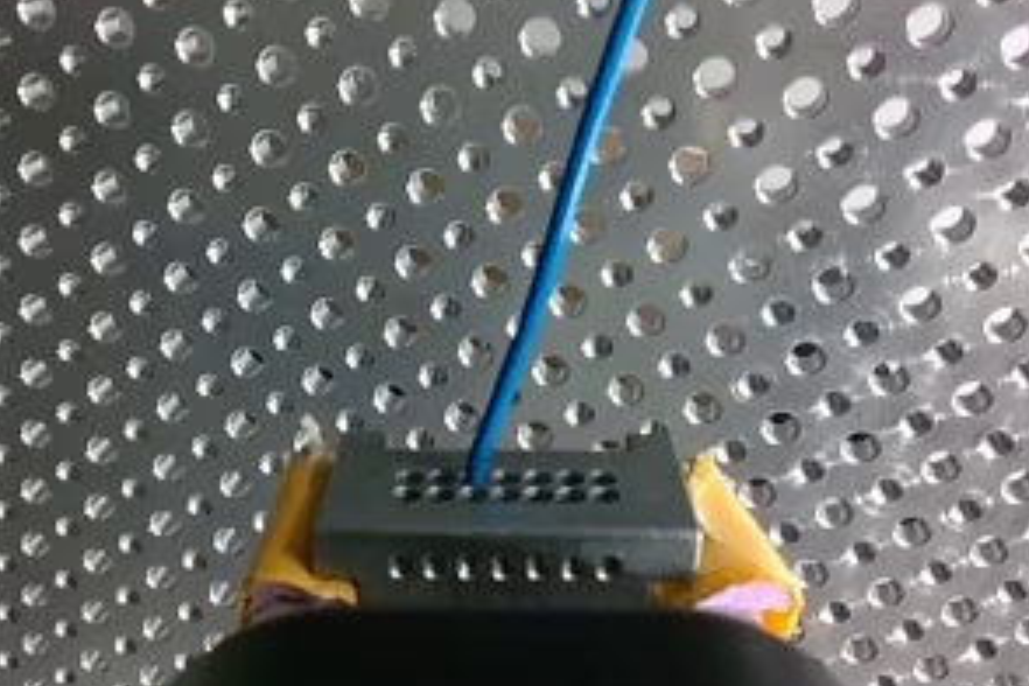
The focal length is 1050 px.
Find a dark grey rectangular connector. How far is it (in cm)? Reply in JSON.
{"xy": [554, 537], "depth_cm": 11.2}
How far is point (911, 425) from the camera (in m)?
0.263
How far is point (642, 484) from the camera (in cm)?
11.9
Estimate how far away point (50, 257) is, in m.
0.281
